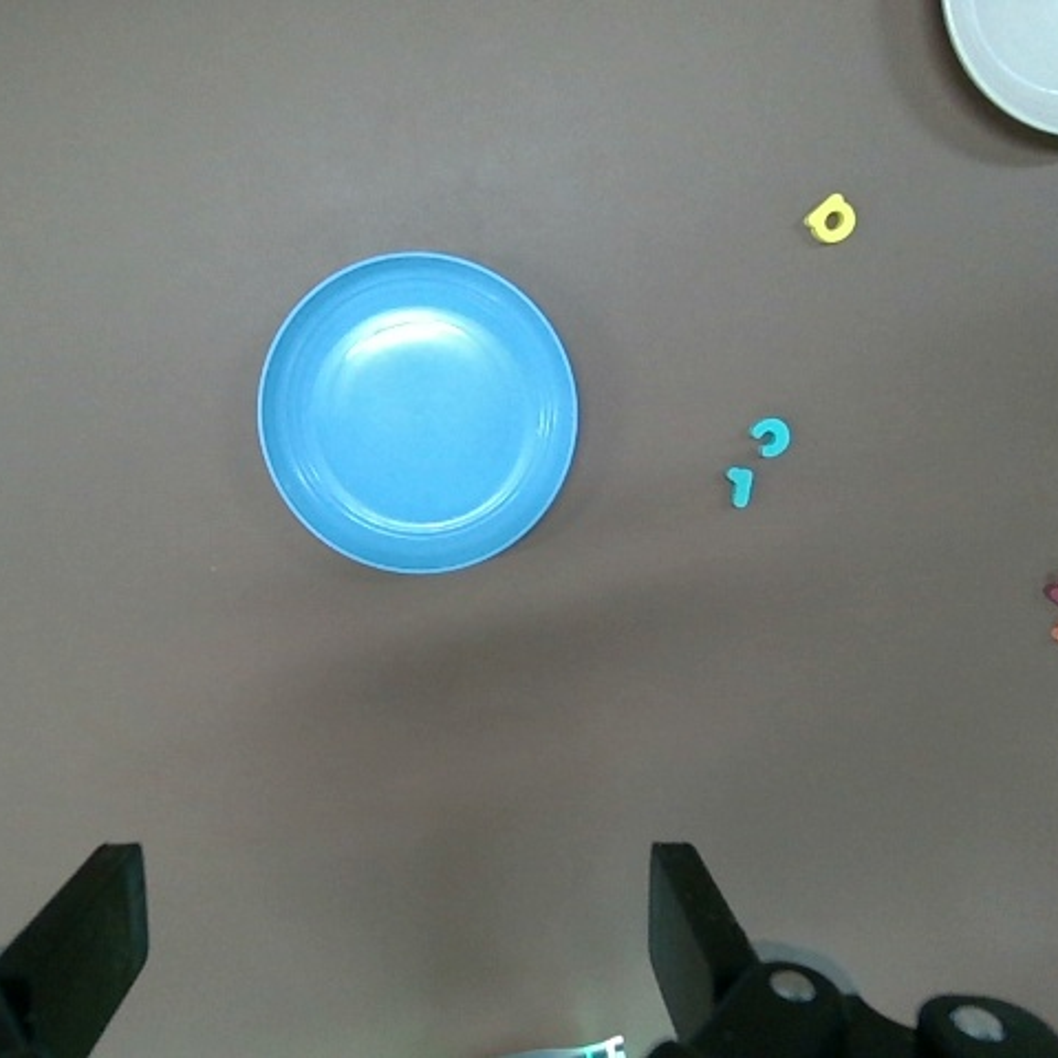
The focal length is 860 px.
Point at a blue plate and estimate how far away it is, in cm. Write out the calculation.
Location: (419, 408)
Edge pixels: (258, 413), (576, 413)
Size in pixels = 576 − 258 = 318 px
Physical size ≈ 19.7 cm
Distance from the camera = focal length × physical size / size in pixels = 860 × 19.7 / 318 = 53.3 cm
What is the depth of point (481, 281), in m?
0.513
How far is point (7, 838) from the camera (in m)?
0.624
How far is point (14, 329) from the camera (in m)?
0.542
